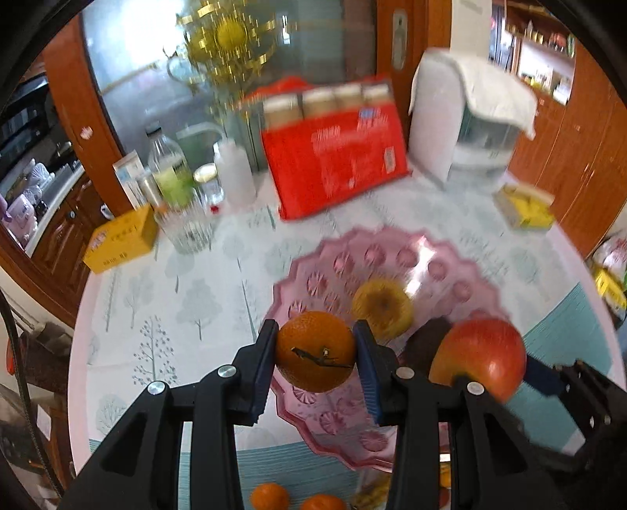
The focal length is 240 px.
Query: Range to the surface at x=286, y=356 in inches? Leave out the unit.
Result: 4
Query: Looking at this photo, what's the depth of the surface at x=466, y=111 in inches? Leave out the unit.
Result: 11
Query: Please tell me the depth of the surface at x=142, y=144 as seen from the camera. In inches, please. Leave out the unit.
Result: 15
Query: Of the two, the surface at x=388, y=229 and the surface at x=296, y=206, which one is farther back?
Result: surface at x=296, y=206
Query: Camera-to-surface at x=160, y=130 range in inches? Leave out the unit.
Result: 13
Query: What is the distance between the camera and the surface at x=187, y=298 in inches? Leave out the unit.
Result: 13
